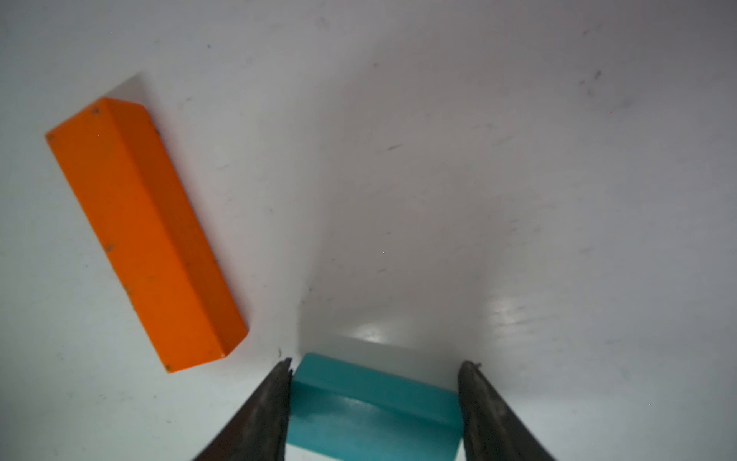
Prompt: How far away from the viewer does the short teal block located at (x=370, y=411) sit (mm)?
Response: 82 mm

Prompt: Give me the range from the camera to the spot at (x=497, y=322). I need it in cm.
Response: 8.7 cm

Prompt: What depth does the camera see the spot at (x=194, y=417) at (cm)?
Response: 11.3 cm

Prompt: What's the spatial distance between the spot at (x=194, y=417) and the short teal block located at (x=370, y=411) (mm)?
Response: 86 mm

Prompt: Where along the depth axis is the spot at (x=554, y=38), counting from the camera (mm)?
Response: 67 mm

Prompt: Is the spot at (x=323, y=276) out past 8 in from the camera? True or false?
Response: False

